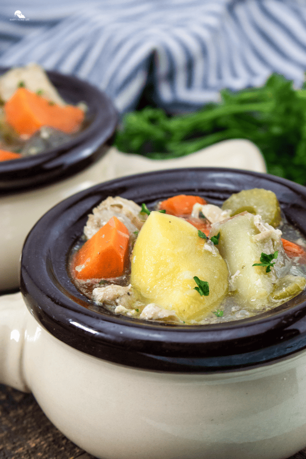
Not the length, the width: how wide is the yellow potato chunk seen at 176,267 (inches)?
roughly 1.3 in
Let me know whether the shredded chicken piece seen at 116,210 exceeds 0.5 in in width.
yes
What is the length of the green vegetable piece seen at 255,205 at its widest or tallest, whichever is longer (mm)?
roughly 23 mm
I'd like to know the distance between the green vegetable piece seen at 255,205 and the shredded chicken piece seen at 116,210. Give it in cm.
roughly 6.0 cm
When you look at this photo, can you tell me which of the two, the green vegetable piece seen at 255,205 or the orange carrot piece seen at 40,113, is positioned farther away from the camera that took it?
the orange carrot piece
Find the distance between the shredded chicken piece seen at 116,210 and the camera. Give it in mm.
roughly 317 mm
